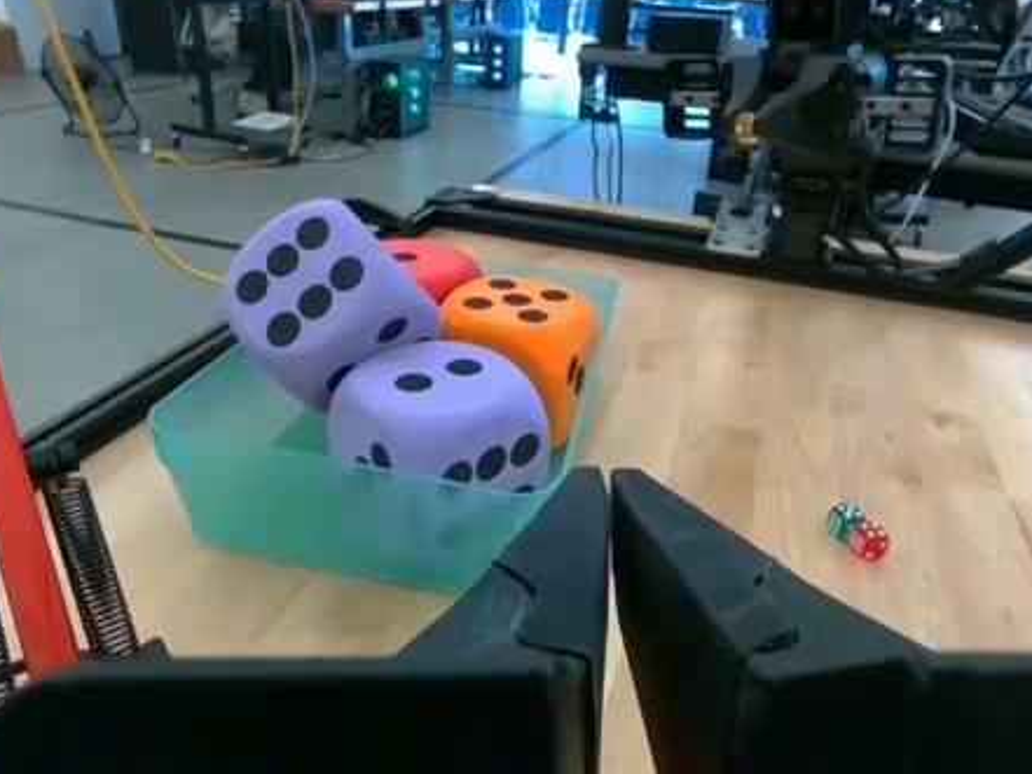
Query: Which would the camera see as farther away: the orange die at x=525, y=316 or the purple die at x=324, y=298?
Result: The orange die.
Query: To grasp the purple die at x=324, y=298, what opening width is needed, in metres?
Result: About 0.076 m.
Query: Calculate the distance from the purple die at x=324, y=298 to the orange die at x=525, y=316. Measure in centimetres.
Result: About 11.4 cm.
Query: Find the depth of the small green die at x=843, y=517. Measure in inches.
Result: About 15.7 in.
